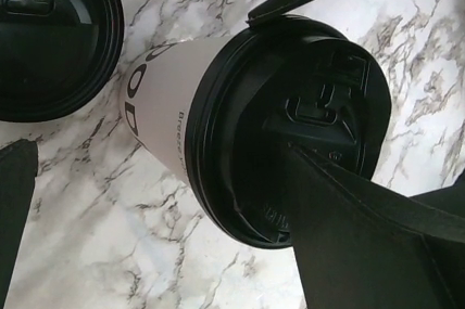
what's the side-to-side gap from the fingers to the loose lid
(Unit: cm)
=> Left 6.7 cm
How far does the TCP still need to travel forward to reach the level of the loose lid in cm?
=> 7.9 cm
